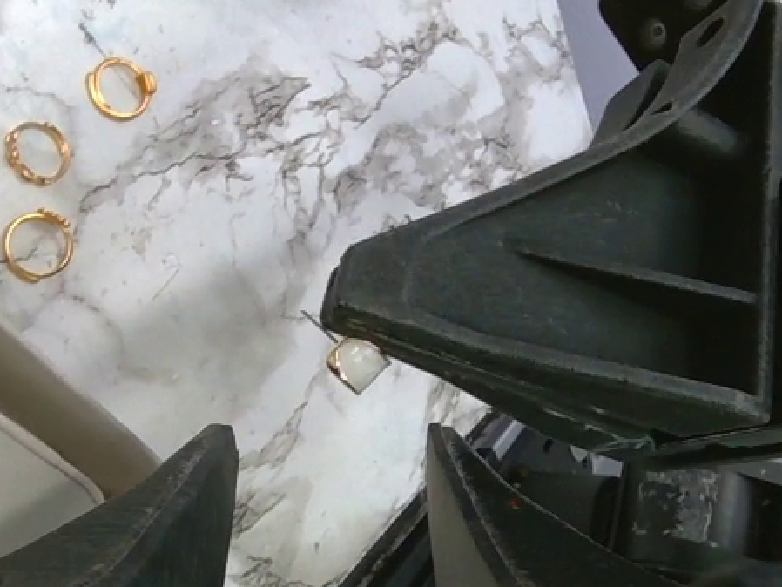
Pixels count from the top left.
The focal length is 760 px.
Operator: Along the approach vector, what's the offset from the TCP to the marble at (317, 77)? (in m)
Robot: 0.243
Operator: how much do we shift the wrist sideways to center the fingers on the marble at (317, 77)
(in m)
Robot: 0.013 left
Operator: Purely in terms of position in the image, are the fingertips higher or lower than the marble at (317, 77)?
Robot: lower
